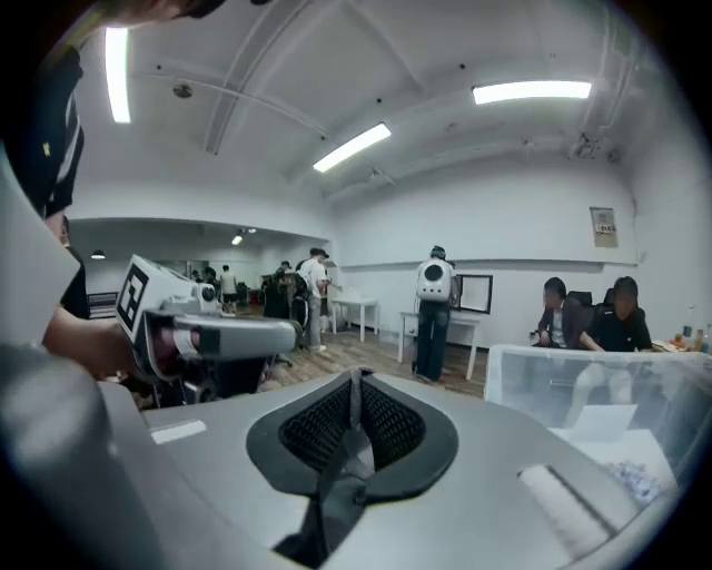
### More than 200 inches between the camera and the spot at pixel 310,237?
No.

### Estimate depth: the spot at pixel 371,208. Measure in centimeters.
Its depth is about 332.2 centimeters.

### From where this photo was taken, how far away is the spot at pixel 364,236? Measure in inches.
Close to 138.1 inches.

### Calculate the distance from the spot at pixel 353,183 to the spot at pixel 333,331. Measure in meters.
About 3.082 meters apart.

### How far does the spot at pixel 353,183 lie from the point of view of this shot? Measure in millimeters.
The camera is 3021 millimeters from the spot at pixel 353,183.

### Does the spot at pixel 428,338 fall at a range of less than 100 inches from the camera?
Yes.

